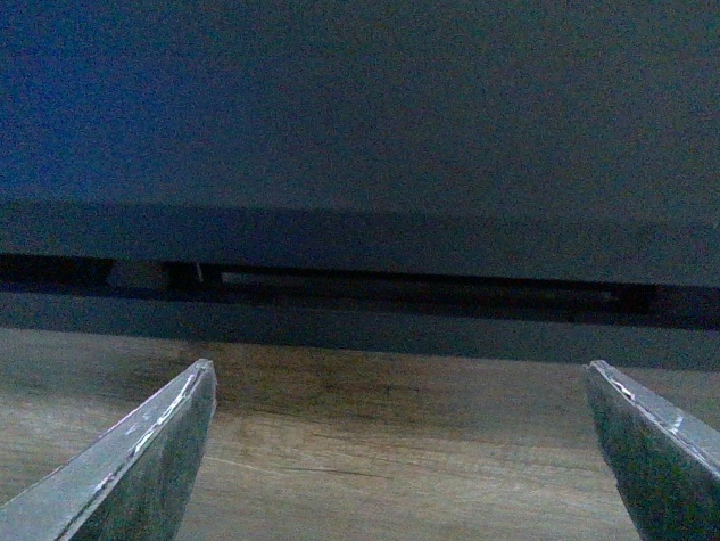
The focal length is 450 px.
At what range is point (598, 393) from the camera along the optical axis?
0.314 ft

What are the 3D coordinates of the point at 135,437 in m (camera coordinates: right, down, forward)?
(-0.037, 0.027, 0.073)

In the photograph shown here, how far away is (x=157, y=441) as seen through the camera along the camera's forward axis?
0.08 metres

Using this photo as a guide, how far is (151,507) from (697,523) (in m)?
0.09

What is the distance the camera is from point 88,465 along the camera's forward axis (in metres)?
0.07

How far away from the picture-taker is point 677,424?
7.7 centimetres

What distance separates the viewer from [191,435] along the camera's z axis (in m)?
0.09

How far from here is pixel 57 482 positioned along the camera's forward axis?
0.211 feet

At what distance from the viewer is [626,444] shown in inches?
3.41

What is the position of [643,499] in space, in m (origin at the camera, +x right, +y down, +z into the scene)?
(0.052, 0.042, 0.082)

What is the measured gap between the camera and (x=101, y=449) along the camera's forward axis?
2.79 inches

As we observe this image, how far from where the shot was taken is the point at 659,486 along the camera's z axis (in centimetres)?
7.9

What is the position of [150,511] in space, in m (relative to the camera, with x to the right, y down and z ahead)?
(-0.035, 0.041, 0.075)
